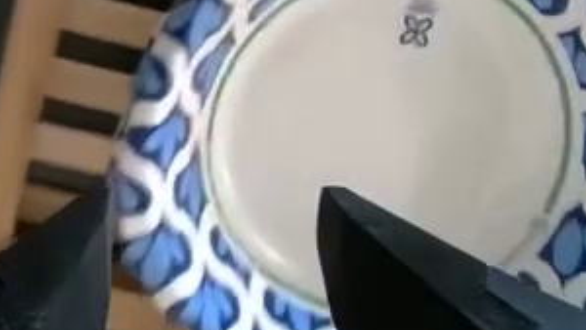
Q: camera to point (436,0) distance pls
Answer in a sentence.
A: I'd say 9.2 inches.
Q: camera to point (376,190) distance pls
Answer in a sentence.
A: I'd say 9.8 inches.
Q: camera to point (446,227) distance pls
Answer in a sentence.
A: I'd say 10.1 inches.
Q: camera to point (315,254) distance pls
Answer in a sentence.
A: I'd say 9.8 inches.
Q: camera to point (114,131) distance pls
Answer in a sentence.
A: I'd say 9.3 inches.
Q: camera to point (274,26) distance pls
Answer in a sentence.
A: I'd say 8.6 inches.
